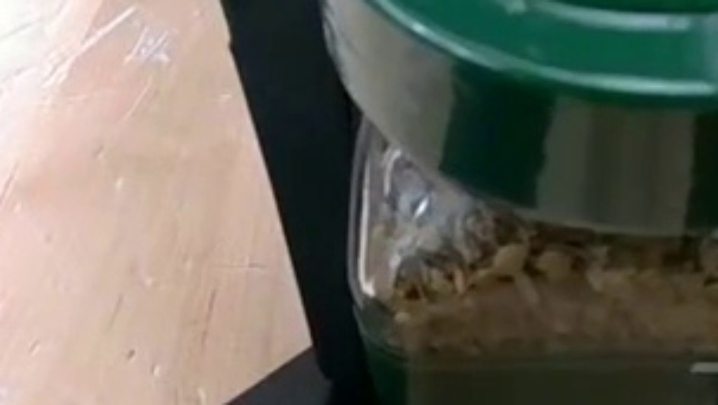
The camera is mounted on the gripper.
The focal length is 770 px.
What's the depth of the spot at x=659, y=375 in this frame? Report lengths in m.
0.066 m

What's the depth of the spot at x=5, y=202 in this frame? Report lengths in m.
0.168 m

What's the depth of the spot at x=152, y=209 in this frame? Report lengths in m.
0.165 m

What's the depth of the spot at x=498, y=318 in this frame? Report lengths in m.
0.064 m

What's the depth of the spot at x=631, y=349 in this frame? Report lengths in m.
0.064 m

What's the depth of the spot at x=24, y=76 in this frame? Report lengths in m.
0.189 m

